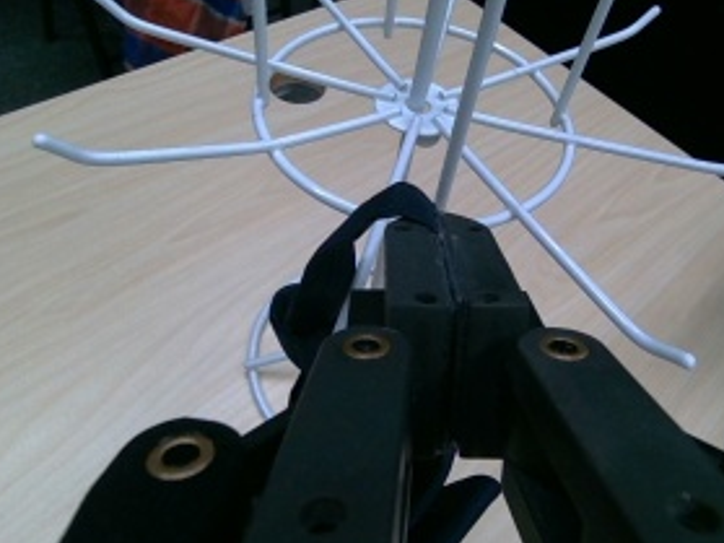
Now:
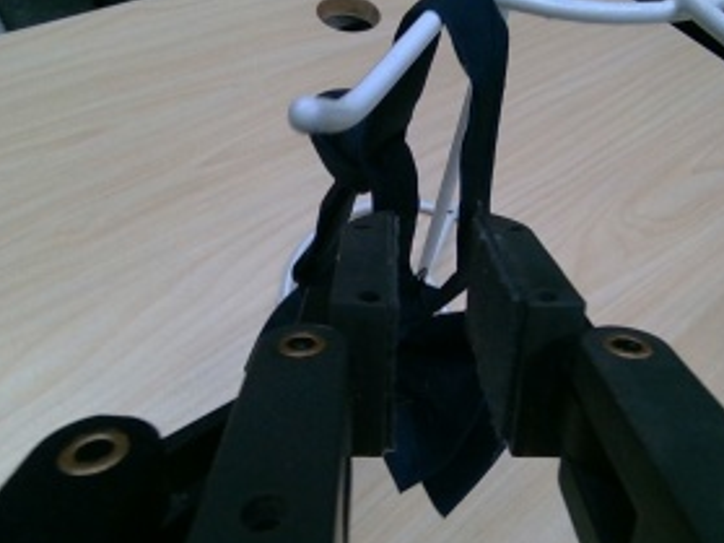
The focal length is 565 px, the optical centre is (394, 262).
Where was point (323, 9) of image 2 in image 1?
[274, 81]
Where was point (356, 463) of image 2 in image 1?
hidden
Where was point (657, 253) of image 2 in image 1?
[568, 296]
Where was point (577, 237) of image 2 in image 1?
hidden
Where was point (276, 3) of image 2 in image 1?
[231, 79]
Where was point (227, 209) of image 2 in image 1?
[197, 280]
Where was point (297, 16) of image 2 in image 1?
[249, 91]
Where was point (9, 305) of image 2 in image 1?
[10, 380]
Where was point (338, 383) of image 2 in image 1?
on the gripper
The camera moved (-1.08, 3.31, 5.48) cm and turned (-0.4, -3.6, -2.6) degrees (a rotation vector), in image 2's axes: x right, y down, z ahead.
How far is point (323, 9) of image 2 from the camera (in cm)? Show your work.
Same point in image 1: (274, 81)
Lens distortion: small
Corrected for the turn = (274, 81) rotated by (0.4, 3.6, 2.6) degrees = (319, 74)
Disparity in y = 74 − 9 = 65 px
Pixels from centre = 74 − 262 = -188 px
Depth = (focal length × move down − pixels from centre × move ahead) ÷ disparity = (565 × 3.31 − (-188) × 5.48) ÷ 65 = (1870.15 − (-1030.24)) ÷ 65 = 2900.39 ÷ 65 = 44.6 cm
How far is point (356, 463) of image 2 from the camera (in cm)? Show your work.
Same point in image 1: hidden, so can't triangulate
Depth ≈ 24.6 cm
